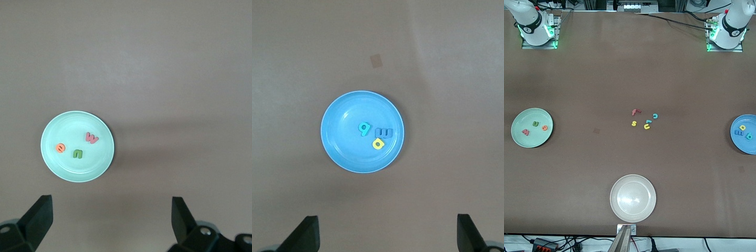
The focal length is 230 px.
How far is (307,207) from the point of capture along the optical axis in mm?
624

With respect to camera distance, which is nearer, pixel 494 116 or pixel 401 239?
pixel 494 116

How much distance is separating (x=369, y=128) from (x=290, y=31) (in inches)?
11.54

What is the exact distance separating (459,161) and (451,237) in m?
0.21

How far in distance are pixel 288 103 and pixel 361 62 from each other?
8.12 inches

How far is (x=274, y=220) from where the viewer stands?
0.64 metres

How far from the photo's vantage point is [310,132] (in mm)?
599

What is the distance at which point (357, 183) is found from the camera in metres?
0.60

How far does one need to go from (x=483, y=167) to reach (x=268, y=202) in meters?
0.56

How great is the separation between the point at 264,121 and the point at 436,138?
427 mm

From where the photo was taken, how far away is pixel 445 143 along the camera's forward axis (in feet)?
1.85

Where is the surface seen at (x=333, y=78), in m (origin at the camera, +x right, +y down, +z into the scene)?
(-0.106, -0.115, 0.577)

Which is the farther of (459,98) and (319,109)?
(319,109)

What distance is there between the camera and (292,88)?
0.59 meters

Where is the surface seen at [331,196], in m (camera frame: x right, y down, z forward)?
(-0.119, 0.183, 0.614)

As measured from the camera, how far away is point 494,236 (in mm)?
578

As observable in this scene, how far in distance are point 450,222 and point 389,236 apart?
163 millimetres

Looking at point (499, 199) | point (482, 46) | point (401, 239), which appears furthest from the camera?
point (401, 239)

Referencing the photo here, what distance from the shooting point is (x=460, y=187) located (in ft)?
1.88

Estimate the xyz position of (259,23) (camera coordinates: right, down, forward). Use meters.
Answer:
(-0.275, -0.240, 0.582)

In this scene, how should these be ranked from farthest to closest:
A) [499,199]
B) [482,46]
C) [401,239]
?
1. [401,239]
2. [499,199]
3. [482,46]

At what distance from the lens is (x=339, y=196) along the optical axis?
61.1 cm

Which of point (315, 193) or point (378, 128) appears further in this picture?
point (315, 193)
